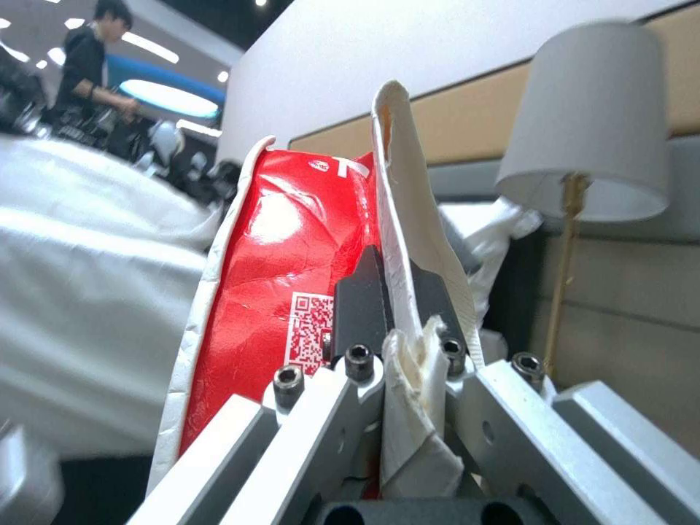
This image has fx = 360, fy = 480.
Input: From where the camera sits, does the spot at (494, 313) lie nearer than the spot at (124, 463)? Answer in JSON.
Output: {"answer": false}
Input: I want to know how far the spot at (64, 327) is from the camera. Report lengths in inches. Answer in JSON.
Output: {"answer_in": 14.4}
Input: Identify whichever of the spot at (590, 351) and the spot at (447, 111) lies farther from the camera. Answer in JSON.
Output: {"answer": "spot at (447, 111)"}
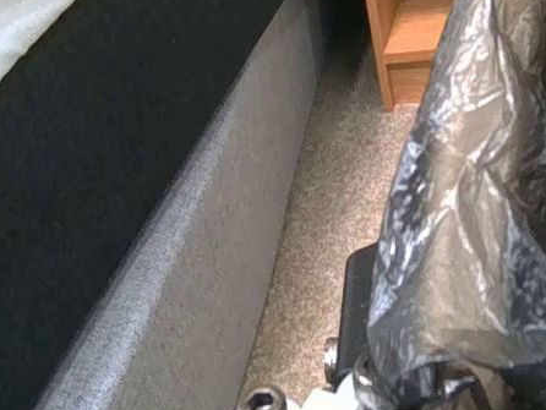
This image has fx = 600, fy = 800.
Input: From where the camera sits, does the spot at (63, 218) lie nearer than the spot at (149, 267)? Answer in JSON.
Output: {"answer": true}
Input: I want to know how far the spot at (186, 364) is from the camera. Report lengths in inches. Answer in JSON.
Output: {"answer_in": 16.6}
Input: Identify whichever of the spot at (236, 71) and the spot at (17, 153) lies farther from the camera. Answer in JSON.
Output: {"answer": "spot at (236, 71)"}
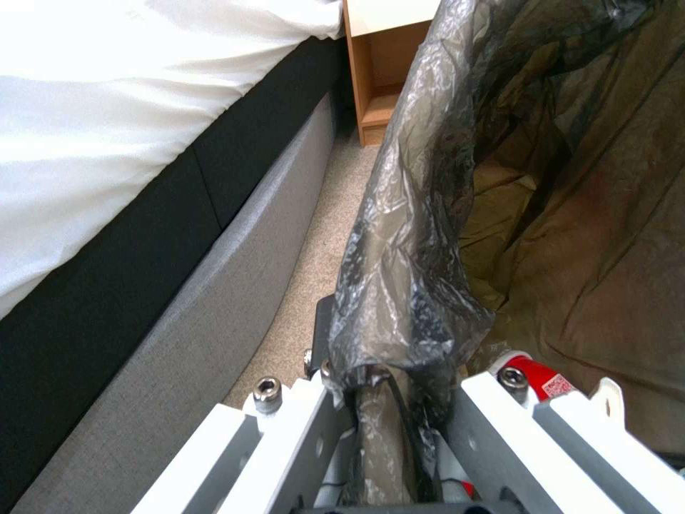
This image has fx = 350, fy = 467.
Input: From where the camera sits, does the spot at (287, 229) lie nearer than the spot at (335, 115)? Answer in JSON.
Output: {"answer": true}
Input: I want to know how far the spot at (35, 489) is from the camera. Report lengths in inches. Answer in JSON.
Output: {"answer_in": 12.6}
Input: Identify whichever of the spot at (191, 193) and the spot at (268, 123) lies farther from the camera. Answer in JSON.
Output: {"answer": "spot at (268, 123)"}
